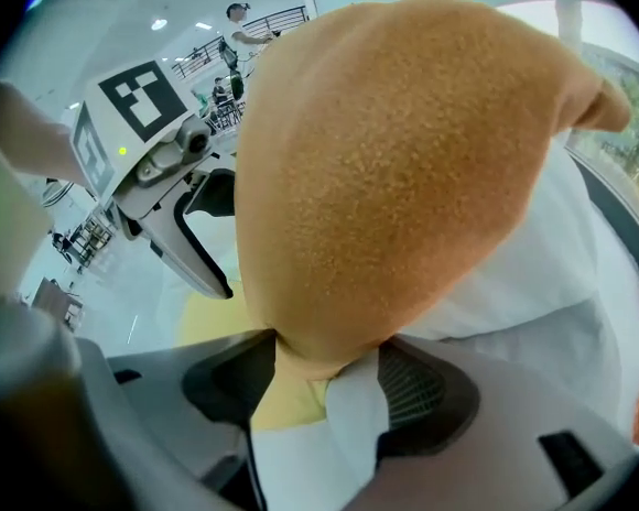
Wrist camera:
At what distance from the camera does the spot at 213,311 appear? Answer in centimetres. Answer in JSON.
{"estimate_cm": 34.1}
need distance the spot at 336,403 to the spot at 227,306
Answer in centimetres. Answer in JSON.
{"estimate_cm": 28.6}
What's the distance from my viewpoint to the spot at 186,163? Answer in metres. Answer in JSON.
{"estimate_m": 0.112}
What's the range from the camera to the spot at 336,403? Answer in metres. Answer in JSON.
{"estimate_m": 0.196}
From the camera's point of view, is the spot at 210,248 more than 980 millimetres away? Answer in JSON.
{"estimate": false}
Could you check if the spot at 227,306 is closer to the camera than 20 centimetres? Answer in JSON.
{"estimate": false}
